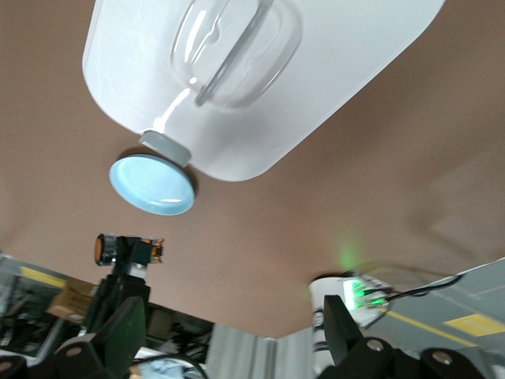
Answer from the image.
From where the picture was taken, the white box seen at <316, 86> is about 30.1 centimeters away.
The left/right displacement of the white box seen at <316, 86> relative to the tool tip is 7.3 centimeters right.
In the gripper's frame, the white box seen at <316, 86> sits relative to its pointing line, up or down, at 14.6 centimeters up.
